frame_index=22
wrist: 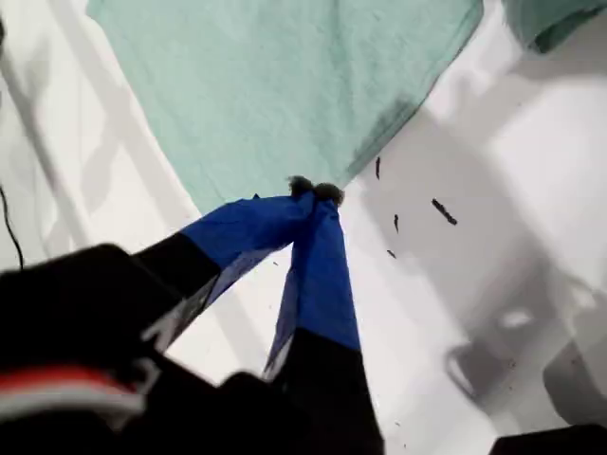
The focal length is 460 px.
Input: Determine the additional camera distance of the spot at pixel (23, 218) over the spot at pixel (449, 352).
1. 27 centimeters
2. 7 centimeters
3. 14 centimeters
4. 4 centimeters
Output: 1. 27 centimeters
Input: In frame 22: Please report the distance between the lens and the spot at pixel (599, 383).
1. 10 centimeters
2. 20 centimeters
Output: 2. 20 centimeters
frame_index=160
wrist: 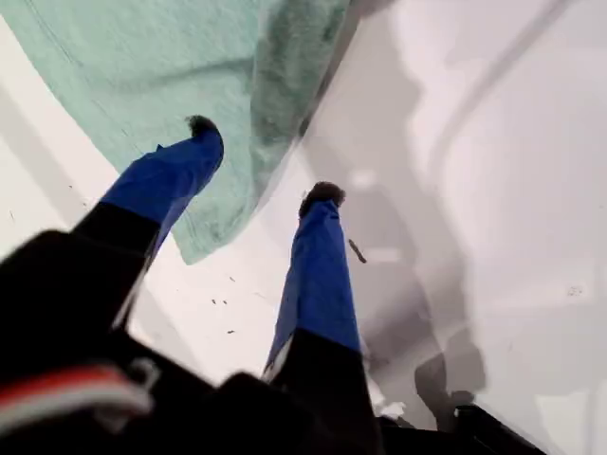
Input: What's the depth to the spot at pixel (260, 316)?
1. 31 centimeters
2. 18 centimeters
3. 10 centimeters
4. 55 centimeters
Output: 1. 31 centimeters
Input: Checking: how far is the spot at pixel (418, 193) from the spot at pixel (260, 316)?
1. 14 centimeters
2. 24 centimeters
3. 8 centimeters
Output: 1. 14 centimeters
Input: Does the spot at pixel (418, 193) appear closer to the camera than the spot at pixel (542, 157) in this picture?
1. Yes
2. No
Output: 2. No
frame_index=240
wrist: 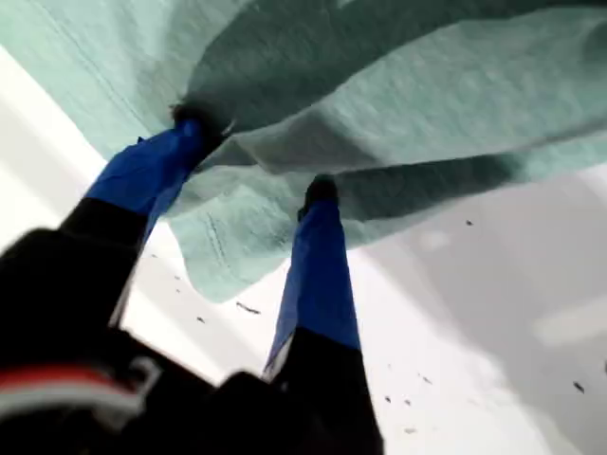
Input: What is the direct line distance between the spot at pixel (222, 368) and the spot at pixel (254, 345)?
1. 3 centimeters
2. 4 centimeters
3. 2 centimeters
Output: 2. 4 centimeters
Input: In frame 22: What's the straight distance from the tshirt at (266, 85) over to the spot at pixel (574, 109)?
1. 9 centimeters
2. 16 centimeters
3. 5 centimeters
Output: 2. 16 centimeters
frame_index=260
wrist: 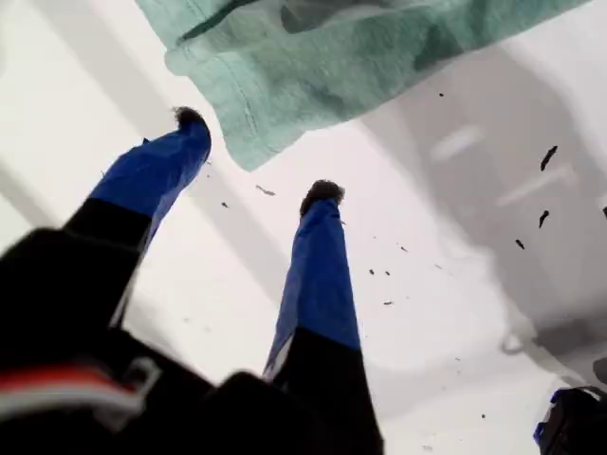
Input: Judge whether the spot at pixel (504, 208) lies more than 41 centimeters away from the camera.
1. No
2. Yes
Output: 1. No
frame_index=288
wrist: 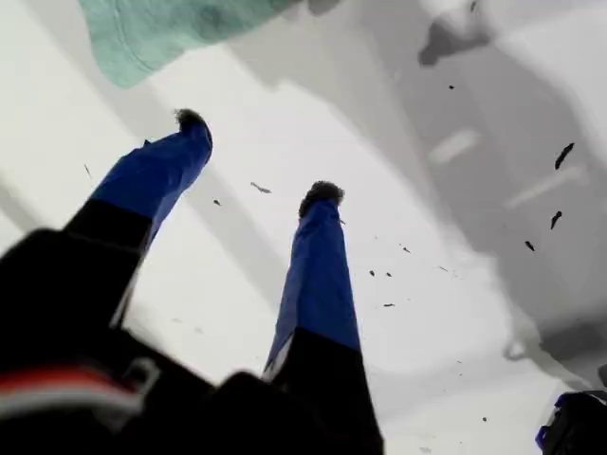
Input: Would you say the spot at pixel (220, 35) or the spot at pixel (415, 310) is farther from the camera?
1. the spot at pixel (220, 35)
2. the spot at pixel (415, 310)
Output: 2. the spot at pixel (415, 310)
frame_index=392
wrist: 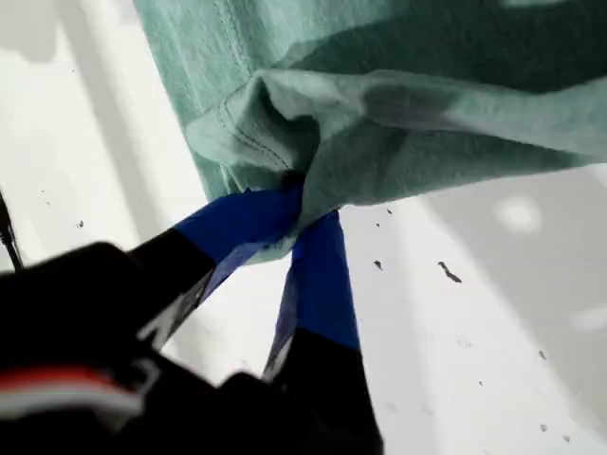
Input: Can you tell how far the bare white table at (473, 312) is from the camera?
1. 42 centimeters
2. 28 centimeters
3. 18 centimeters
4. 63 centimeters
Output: 3. 18 centimeters
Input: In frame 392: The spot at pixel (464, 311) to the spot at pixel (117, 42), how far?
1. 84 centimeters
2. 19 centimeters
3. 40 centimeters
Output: 2. 19 centimeters
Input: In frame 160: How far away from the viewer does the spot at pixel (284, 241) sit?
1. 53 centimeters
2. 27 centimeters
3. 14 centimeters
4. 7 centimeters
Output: 2. 27 centimeters
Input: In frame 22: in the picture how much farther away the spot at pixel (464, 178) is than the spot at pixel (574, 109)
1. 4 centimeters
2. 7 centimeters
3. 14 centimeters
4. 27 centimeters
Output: 1. 4 centimeters
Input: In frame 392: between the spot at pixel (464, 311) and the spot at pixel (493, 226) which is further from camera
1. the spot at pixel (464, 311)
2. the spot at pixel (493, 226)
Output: 1. the spot at pixel (464, 311)
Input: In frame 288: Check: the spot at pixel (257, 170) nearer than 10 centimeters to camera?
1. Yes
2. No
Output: 2. No
